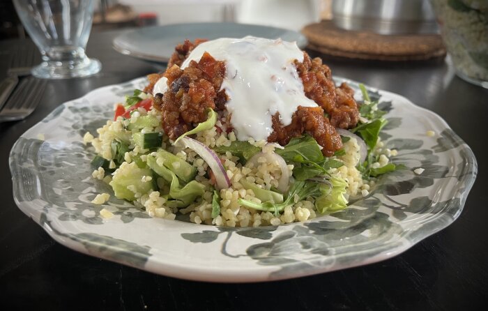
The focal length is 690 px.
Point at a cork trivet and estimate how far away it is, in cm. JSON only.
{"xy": [371, 43], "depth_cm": 90.7}
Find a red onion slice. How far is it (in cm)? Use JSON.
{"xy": [209, 160], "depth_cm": 47.3}
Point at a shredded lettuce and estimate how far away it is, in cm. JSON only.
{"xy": [175, 185], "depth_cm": 46.5}
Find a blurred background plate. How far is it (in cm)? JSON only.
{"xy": [180, 32], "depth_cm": 91.1}
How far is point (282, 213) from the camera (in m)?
0.464
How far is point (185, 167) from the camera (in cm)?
47.7
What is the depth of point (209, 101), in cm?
49.0
